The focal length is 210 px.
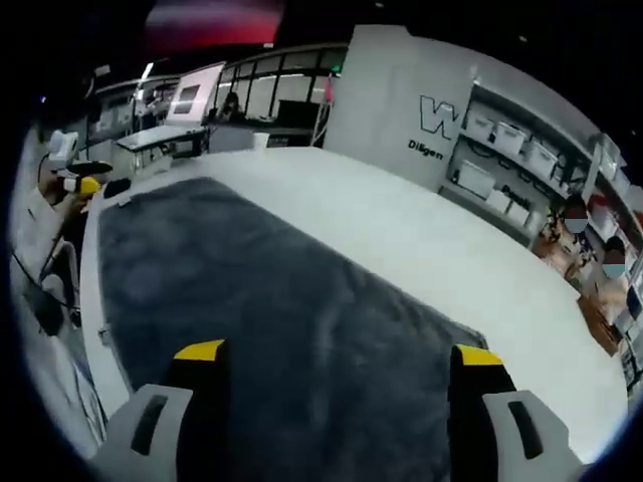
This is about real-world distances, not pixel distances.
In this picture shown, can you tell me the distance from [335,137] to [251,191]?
9.104 feet

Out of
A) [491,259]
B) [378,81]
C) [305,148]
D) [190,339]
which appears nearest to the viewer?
[190,339]

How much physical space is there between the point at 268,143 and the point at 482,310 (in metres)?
2.668

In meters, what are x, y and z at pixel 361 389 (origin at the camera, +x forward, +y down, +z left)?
(0.163, 0.126, -0.026)

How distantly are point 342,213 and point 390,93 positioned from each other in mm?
2665

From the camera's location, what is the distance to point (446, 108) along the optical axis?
6.146 ft

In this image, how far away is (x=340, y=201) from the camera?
1.697 ft

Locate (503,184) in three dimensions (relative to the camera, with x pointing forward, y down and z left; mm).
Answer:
(1828, -784, -2025)

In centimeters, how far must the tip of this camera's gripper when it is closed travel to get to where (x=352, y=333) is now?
9.4

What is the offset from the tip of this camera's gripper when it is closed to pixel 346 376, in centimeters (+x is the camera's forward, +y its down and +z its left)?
(4.4, 6.1, -0.1)

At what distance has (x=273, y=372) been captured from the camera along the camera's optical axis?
160 mm

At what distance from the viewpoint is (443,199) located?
0.861m

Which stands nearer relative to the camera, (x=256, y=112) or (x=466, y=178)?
(x=466, y=178)

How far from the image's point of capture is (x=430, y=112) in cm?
200.8

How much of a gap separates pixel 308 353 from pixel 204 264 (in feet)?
0.579

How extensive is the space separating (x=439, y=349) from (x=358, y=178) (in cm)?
66.4

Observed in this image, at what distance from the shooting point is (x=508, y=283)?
1.266 feet

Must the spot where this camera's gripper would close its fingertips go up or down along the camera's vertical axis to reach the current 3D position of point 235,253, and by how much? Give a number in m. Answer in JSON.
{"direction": "up", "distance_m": 0.051}

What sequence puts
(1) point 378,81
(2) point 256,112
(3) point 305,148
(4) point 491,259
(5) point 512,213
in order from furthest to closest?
(2) point 256,112
(1) point 378,81
(5) point 512,213
(3) point 305,148
(4) point 491,259

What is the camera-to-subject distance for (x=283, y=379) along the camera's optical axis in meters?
0.157

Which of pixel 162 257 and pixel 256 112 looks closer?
pixel 162 257

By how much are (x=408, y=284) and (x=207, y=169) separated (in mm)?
644

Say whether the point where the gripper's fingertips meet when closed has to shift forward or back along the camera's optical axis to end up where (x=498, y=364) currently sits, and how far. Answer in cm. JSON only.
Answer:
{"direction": "back", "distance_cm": 5.6}

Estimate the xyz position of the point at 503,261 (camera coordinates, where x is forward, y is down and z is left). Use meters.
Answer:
(0.487, 0.034, -0.512)

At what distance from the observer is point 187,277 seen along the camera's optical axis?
21.7 centimetres

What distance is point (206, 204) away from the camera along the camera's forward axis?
36.7 centimetres

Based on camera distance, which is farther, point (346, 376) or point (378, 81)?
point (378, 81)
